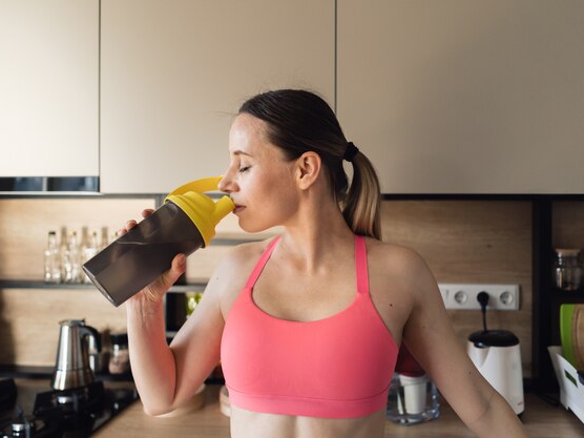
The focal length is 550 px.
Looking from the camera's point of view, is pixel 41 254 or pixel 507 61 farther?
pixel 41 254

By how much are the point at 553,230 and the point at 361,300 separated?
1.14 m

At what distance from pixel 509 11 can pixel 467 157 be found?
41 cm

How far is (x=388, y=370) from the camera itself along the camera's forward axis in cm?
104

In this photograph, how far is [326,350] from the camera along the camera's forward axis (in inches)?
38.9

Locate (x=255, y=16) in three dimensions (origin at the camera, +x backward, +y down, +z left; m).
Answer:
(-1.54, -0.56, 0.10)

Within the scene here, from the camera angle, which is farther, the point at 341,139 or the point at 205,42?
the point at 205,42

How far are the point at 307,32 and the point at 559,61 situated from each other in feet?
2.26

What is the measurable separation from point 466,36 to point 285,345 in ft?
3.32

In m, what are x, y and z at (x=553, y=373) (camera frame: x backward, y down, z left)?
(-1.80, 0.50, -0.84)

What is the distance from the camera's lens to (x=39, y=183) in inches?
63.3

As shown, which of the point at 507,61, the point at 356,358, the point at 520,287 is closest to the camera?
the point at 356,358

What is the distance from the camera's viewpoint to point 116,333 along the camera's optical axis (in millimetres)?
1908

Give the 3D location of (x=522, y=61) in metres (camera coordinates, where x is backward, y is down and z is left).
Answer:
(-1.51, -0.43, -0.63)

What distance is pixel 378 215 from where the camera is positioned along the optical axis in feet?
3.91

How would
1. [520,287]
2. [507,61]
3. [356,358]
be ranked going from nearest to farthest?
1. [356,358]
2. [507,61]
3. [520,287]

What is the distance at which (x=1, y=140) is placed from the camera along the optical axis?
1.63 metres

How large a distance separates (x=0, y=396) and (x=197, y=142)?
103cm

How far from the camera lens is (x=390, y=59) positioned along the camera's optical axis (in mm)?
1526

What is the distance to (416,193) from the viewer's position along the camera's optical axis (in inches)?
60.5

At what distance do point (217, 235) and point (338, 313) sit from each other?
0.98 m

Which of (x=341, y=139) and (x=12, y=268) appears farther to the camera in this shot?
(x=12, y=268)

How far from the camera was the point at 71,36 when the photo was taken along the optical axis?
1.59 m
